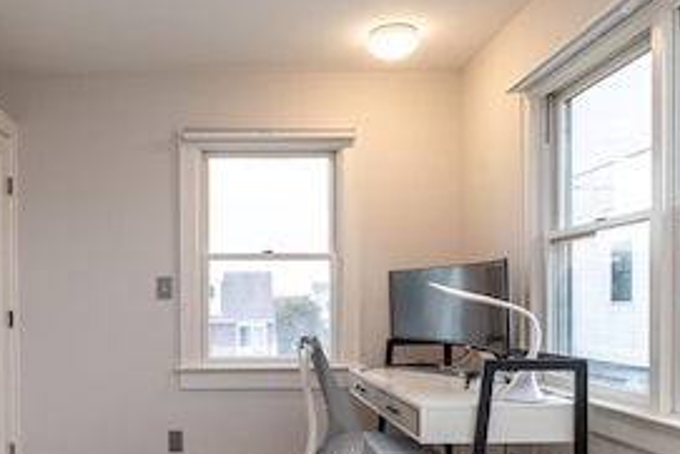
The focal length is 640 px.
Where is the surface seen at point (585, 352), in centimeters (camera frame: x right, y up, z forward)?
(98, -54, 284)

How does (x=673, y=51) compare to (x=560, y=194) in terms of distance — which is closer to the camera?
(x=673, y=51)

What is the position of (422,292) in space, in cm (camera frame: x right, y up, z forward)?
(37, -34, 325)

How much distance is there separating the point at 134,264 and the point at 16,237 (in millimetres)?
679

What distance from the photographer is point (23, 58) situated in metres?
3.35

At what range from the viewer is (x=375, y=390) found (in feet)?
9.42

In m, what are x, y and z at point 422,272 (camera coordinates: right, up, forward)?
(0.37, -0.24, 3.27)

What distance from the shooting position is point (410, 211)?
3844 millimetres

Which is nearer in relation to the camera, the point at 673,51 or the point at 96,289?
the point at 673,51

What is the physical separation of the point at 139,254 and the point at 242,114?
0.98 metres

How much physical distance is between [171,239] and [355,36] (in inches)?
56.1

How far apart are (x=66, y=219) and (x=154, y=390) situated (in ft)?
3.60

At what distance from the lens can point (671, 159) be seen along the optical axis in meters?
2.25

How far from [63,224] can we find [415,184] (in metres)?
2.01

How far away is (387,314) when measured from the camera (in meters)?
3.76

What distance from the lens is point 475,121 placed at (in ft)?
12.3

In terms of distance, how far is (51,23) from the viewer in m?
2.99

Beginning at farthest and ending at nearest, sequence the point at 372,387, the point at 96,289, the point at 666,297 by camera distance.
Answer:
the point at 96,289 > the point at 372,387 > the point at 666,297

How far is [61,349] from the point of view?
3.41 m

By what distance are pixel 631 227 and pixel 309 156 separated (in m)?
1.81

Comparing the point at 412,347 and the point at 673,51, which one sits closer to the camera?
the point at 673,51

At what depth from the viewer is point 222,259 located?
3.66m

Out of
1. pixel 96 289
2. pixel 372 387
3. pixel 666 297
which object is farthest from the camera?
pixel 96 289
